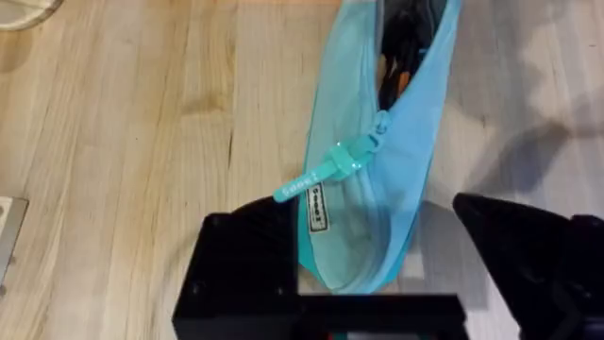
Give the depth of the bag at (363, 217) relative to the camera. Approximately 19.5 cm
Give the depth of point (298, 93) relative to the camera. Approximately 29.9 cm
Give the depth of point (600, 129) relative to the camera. Approximately 27.6 cm
